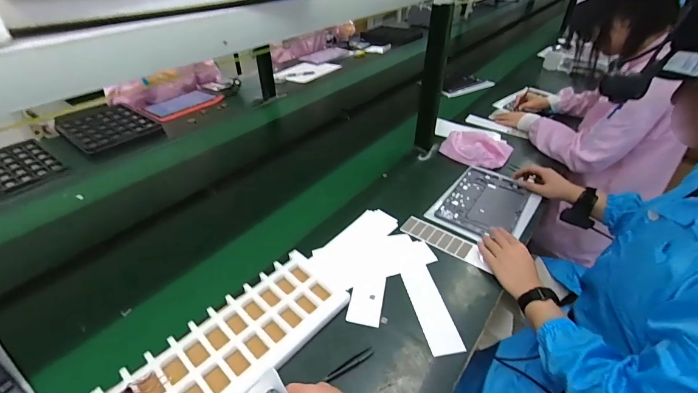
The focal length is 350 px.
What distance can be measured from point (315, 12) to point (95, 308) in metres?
0.624

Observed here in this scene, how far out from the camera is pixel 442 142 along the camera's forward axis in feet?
3.435

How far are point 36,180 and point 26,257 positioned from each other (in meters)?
0.281

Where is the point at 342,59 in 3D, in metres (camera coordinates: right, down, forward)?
(-0.033, -0.707, 1.815)

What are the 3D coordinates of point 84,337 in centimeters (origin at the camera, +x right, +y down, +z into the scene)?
(-43.5, 23.1, 57.5)

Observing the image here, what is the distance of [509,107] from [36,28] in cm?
129.7

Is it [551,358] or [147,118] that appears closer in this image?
[551,358]

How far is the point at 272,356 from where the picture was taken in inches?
20.82

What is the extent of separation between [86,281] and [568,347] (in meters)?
0.822

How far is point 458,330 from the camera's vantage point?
1.953ft

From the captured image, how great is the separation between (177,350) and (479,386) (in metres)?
0.569

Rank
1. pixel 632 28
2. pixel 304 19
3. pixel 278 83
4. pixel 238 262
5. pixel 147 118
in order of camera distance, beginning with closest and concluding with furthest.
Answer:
pixel 304 19
pixel 238 262
pixel 632 28
pixel 147 118
pixel 278 83

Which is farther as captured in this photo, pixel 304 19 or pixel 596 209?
pixel 596 209

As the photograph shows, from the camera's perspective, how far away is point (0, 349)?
0.558 meters

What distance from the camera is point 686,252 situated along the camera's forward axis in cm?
42.4

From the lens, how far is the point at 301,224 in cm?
77.3

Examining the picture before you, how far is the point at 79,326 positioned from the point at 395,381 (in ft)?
1.742

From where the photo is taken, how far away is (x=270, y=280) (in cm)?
63.9

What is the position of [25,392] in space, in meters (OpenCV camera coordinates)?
(-0.471, 0.286, 0.510)

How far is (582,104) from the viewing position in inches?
43.45

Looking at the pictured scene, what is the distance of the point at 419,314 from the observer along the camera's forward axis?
0.620m

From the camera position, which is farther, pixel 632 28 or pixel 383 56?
pixel 383 56

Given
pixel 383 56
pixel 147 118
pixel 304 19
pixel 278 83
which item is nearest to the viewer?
pixel 304 19
